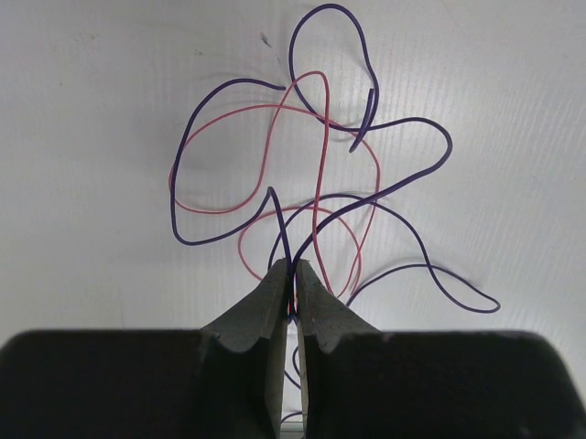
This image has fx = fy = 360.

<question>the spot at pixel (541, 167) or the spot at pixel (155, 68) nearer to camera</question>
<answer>The spot at pixel (155, 68)</answer>
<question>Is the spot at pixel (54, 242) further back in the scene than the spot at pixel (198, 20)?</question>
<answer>Yep</answer>
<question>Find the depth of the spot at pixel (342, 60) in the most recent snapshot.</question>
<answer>18.2 cm</answer>
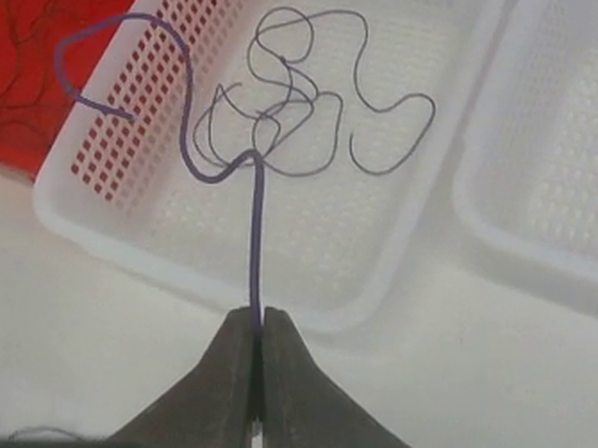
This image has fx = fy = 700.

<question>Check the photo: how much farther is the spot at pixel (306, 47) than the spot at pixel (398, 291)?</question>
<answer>10.3 cm</answer>
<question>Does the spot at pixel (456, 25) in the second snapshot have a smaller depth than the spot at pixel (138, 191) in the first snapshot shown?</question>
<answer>Nope</answer>
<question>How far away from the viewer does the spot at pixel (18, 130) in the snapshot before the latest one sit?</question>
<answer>18.7 cm</answer>
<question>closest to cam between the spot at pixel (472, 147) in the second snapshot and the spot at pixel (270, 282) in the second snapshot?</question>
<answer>The spot at pixel (472, 147) in the second snapshot</answer>
